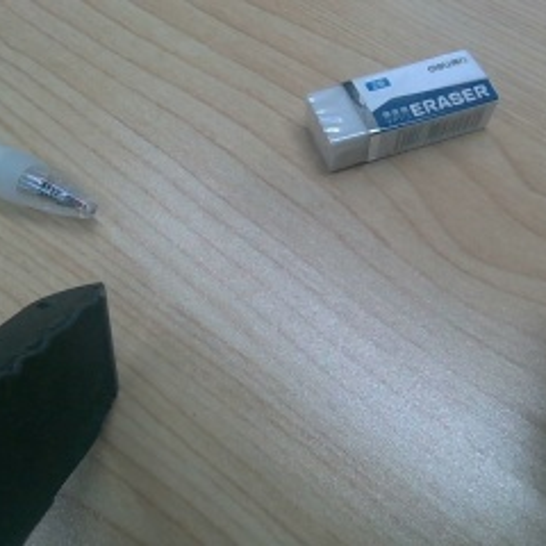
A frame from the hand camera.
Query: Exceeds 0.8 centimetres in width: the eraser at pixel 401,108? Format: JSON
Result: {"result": true}
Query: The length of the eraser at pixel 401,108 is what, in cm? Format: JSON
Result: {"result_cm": 4.4}
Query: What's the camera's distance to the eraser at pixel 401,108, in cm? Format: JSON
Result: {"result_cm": 11.5}
